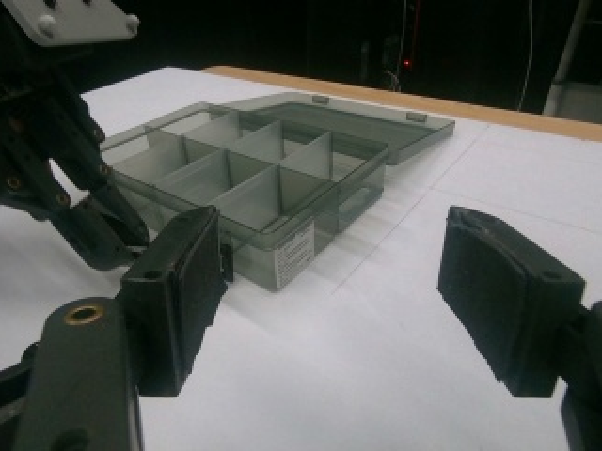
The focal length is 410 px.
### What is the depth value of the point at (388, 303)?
about 8.6 in

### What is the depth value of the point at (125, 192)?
about 10.8 in

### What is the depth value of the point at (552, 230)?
about 10.4 in

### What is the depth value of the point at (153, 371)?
about 2.9 in

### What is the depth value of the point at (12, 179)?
about 7.1 in

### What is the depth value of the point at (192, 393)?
about 7.0 in

